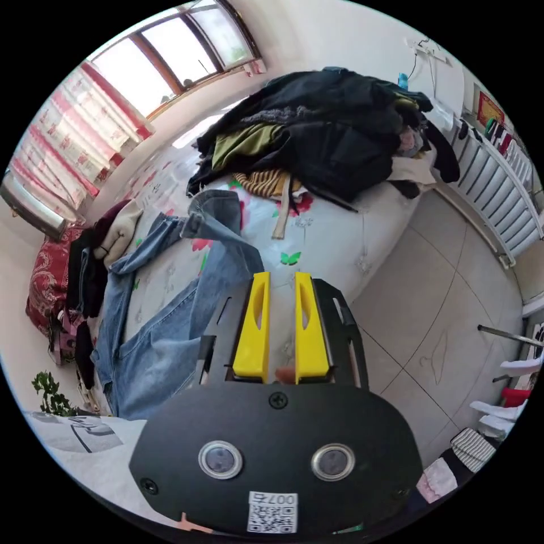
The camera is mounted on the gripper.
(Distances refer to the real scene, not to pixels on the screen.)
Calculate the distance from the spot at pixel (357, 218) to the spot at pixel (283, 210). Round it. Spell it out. Sixteen centimetres
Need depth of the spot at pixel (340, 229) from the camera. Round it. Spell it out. Twenty-eight centimetres
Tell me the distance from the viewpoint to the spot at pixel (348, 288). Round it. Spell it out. Twenty-five centimetres
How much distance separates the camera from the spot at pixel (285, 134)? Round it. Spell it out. Twenty-eight centimetres
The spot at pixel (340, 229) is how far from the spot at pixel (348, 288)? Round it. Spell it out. Eleven centimetres
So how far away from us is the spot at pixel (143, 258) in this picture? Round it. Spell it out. Forty-three centimetres
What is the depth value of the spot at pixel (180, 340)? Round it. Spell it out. Thirty-two centimetres
